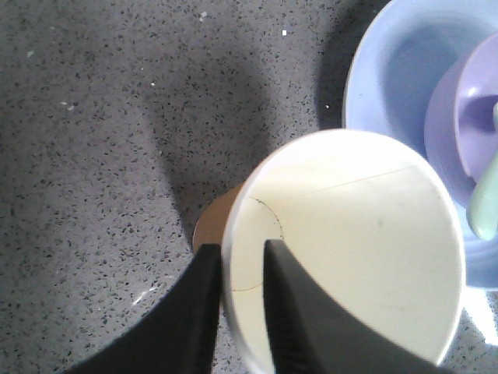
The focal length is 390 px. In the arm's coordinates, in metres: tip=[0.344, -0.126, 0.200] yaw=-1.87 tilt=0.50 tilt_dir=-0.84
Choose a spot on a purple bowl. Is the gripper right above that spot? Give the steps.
Purple bowl: pixel (448, 132)
Where the gripper would land: (184, 228)
Gap right in the picture: about 0.150 m
Gap up in the picture: about 0.061 m
Picture right, in the arm's axes = (cos(yaw), sin(yaw)) = (cos(-1.87), sin(-1.87)) = (-0.295, -0.956)
Picture up, in the arm's axes = (-sin(yaw), cos(yaw)) = (0.956, -0.295)
Move = gap right * picture right + gap up * picture up = 0.150 * (-0.295, -0.956) + 0.061 * (0.956, -0.295) = (0.014, -0.161) m
New position = tip + move = (0.344, -0.126) + (0.014, -0.161) = (0.358, -0.287) m
Length of the move = sqrt(0.014^2 + (-0.161)^2) = 0.162 m
Lined up (within 0.02 m)? 0.162 >= 0.02, so no
